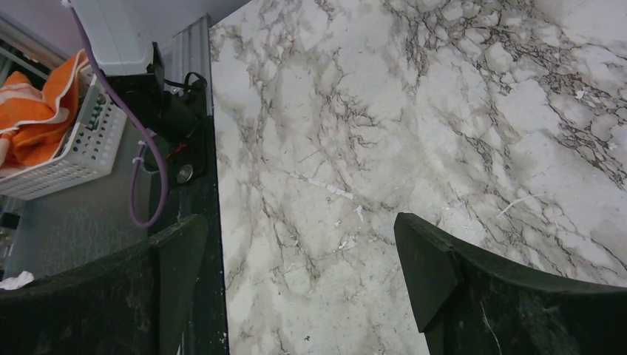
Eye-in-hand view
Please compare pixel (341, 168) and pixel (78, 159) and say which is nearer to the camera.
Pixel (341, 168)
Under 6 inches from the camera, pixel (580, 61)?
No
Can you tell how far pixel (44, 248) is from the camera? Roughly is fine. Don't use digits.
Twenty-two inches
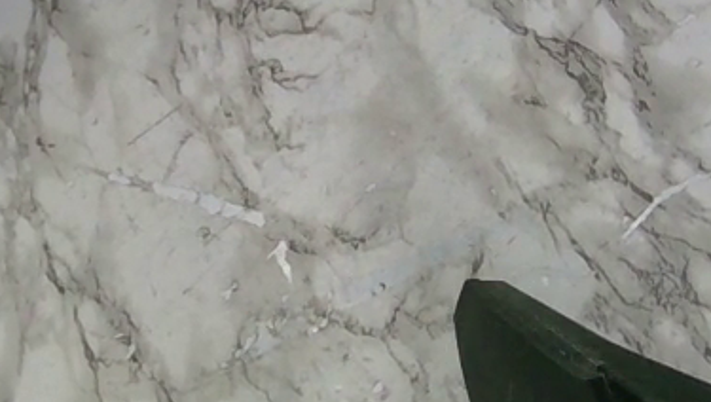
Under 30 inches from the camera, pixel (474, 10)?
Yes
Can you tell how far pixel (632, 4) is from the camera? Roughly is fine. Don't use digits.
Twelve inches
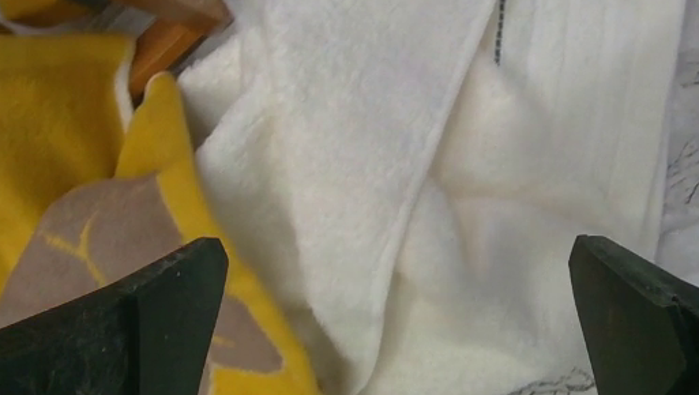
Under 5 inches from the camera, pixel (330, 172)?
No
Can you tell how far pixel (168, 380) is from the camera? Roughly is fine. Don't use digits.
Five inches
